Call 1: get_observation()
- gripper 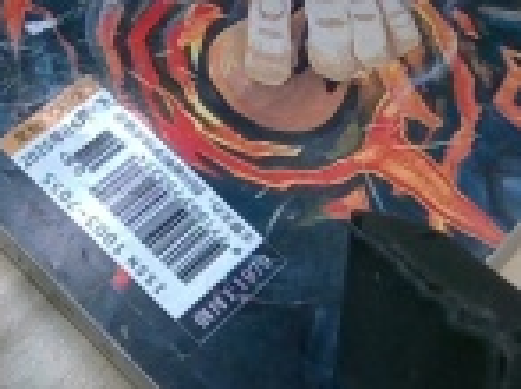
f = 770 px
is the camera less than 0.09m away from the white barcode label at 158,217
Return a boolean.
False

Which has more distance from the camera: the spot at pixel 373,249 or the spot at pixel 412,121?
spot at pixel 412,121

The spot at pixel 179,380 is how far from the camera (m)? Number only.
0.109

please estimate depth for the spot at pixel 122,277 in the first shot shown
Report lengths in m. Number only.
0.114

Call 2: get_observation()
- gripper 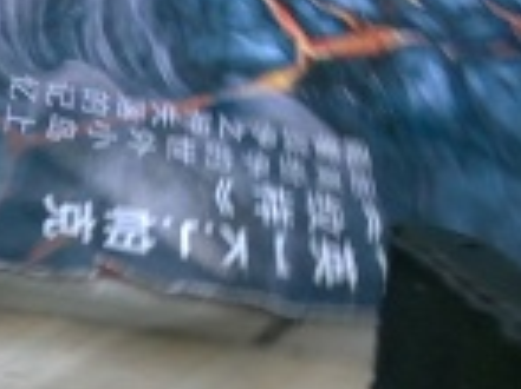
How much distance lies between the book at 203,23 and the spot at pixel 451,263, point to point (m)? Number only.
0.077

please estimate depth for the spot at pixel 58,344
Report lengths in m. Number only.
0.111

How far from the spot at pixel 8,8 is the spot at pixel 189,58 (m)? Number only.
0.034

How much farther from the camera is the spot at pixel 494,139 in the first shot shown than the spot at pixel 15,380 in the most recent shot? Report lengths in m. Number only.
0.040

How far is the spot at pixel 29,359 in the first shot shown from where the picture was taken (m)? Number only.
0.113

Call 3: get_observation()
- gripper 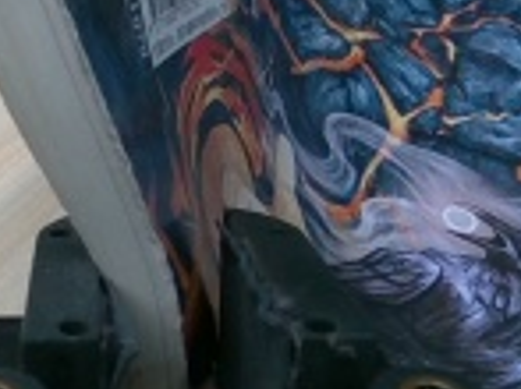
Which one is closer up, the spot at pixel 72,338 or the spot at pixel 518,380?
spot at pixel 72,338

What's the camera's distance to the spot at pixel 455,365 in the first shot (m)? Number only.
0.076

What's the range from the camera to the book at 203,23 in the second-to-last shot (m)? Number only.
0.148

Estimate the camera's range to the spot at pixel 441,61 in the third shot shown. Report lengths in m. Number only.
0.217

